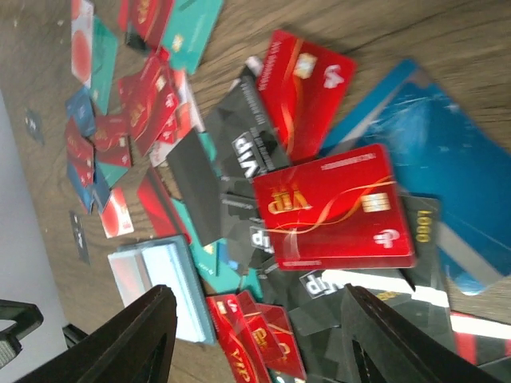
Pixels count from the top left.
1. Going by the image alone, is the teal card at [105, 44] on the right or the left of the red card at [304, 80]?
Left
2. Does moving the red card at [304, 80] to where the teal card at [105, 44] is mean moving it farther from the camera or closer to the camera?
Farther
